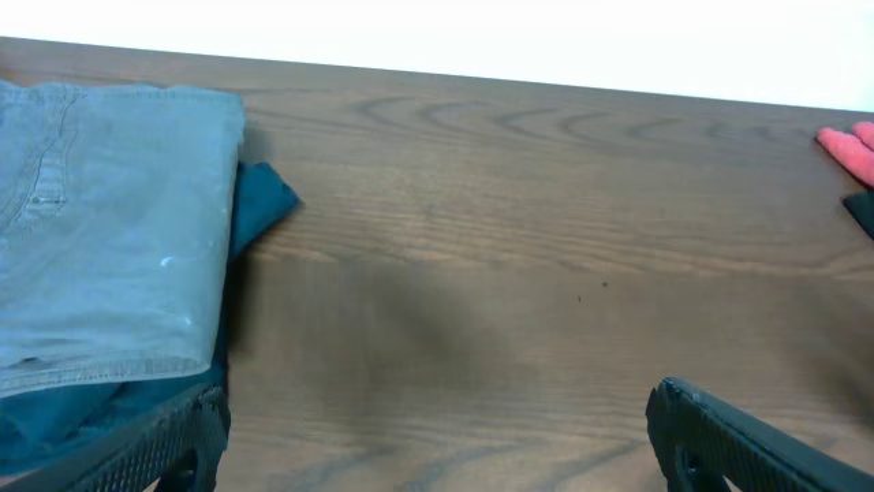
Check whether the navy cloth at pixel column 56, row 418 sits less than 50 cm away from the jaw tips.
yes

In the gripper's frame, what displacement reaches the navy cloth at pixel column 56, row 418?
left 25.7 cm, down 16.1 cm and forward 14.2 cm

